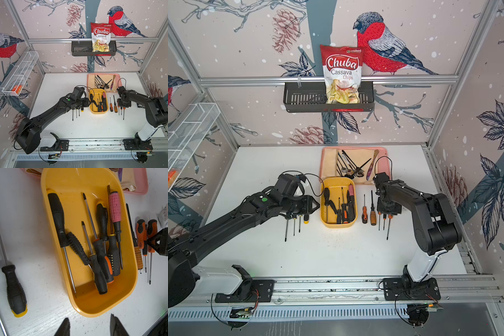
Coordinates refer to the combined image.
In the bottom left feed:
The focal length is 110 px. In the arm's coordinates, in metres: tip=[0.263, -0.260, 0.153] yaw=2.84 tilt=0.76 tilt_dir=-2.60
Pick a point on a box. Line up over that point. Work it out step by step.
Box: at (70, 188)
Going straight down, the gripper lands at: (51, 292)
Gap right in the picture ≈ 0.030 m
Gap up in the picture ≈ 0.198 m
Picture right, in the arm's axes = (cos(yaw), sin(yaw)) = (cos(2.84), sin(2.84)) = (-0.955, 0.297)
Picture up, in the arm's axes = (-sin(yaw), cos(yaw)) = (-0.297, -0.955)
Move = gap right · picture right + gap up · picture up = 0.030 · (-0.955, 0.297) + 0.198 · (-0.297, -0.955) = (-0.087, -0.180) m
New position = tip + move = (0.263, -0.260) + (-0.087, -0.180) = (0.176, -0.440) m
Distance to move = √((-0.087)² + (-0.180)²) = 0.200 m
Lined up already (within 0.02 m)? 0.200 ≥ 0.02, so no
